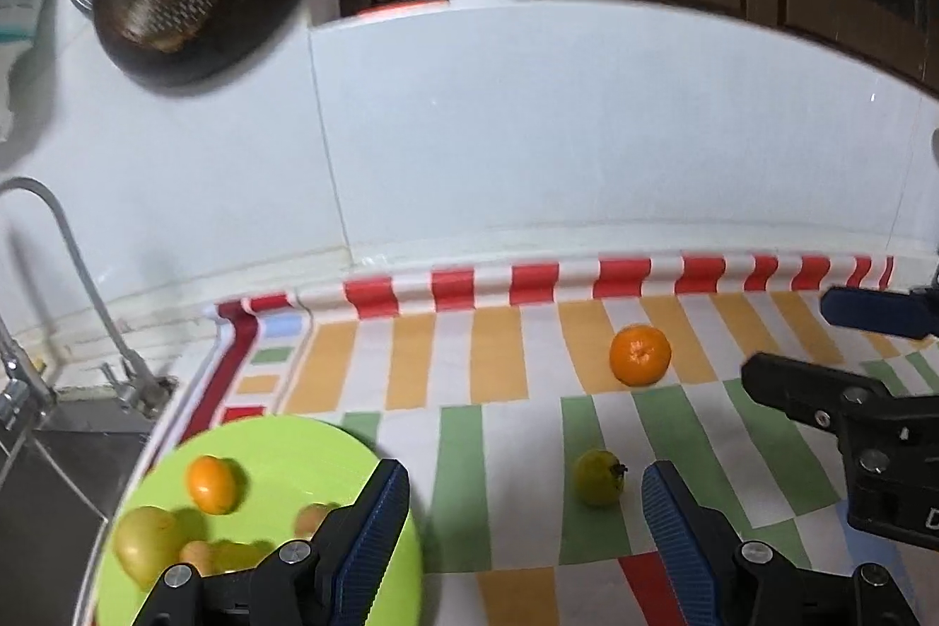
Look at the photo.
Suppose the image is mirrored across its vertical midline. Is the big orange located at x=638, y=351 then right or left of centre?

left

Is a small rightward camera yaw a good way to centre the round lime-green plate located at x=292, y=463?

no

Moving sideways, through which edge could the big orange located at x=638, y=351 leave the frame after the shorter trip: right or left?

right

